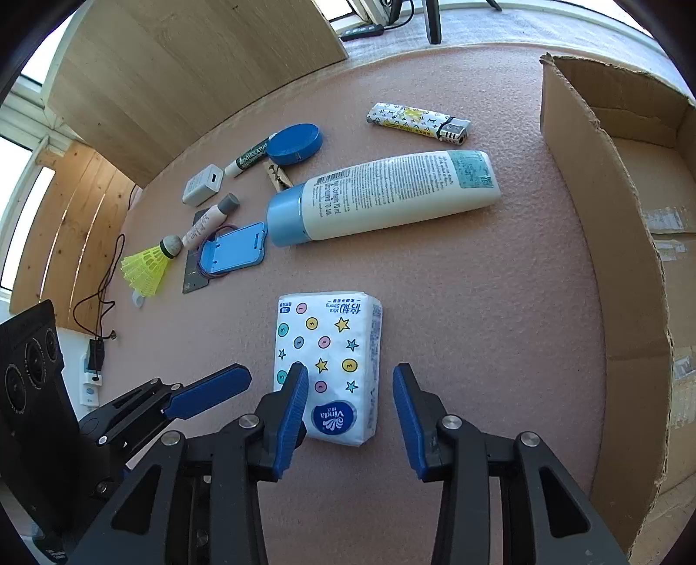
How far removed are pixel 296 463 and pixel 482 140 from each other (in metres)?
0.249

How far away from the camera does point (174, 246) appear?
261mm

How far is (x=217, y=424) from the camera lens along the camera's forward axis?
190 millimetres

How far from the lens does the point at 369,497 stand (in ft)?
0.416

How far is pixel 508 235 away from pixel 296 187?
13.4cm

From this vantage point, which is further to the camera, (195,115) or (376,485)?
(195,115)

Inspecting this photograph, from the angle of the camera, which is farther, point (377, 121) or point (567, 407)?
point (377, 121)

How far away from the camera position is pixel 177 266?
0.270 metres

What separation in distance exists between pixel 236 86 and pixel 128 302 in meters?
0.385

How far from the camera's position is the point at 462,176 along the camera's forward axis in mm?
122

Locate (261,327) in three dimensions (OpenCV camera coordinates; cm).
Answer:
(-6.3, 1.9, 18.7)

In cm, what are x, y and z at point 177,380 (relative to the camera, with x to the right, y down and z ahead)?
(-17.7, 8.1, 22.7)

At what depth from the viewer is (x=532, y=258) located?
118 mm

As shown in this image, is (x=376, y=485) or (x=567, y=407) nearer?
(x=567, y=407)

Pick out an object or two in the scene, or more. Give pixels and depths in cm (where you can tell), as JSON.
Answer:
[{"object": "white star-printed tissue pack", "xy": [329, 365], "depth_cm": 13.0}, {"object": "open cardboard box", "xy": [609, 243]}]

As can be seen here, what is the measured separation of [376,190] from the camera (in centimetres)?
13.8

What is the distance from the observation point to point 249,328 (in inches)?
7.57

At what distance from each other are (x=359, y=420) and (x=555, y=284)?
122 millimetres
